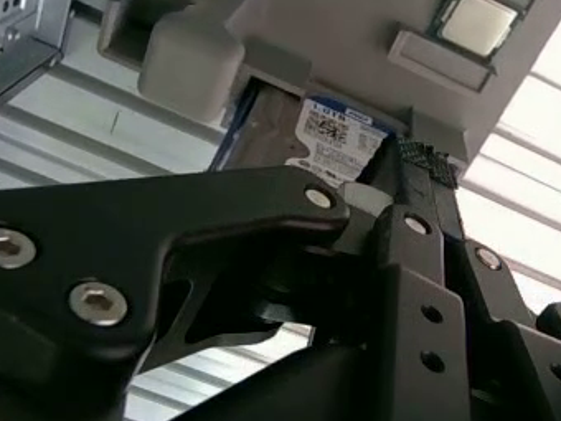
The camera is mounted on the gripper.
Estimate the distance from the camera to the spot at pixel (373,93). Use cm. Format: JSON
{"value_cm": 36.2}
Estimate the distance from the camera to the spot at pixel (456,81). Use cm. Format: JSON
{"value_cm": 34.3}
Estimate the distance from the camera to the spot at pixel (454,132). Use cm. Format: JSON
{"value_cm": 35.9}
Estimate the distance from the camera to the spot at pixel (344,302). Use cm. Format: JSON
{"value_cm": 11.1}
